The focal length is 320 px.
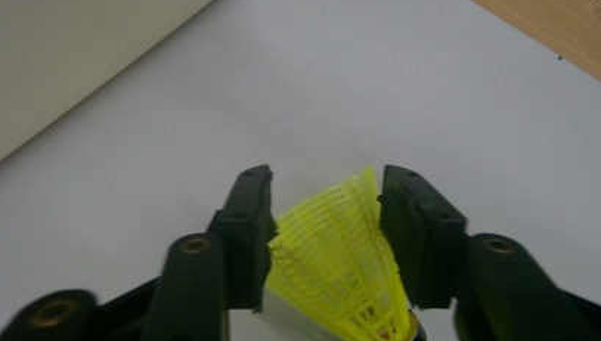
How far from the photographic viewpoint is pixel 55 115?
141 millimetres

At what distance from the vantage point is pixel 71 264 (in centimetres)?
13.1

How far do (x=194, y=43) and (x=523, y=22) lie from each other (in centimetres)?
21.2

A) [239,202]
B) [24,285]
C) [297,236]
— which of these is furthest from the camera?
[24,285]

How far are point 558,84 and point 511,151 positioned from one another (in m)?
0.06

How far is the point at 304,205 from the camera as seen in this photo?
0.11 metres

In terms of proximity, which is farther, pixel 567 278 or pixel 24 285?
pixel 567 278

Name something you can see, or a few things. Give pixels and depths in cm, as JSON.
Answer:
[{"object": "shuttlecock", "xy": [341, 264], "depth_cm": 10.0}]

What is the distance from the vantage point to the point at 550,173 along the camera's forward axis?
16.5 cm

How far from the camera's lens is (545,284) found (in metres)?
0.06

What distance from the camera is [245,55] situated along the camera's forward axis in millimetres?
171

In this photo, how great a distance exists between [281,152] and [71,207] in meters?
0.10

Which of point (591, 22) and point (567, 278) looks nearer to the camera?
point (567, 278)

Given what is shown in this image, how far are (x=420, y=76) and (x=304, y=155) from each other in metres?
0.08

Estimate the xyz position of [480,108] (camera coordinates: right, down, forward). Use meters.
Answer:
(0.098, -0.034, 0.174)

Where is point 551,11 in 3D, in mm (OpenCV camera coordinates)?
(173, -110, 220)

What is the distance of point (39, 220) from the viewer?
0.444ft

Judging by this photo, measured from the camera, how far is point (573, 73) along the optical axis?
0.19m
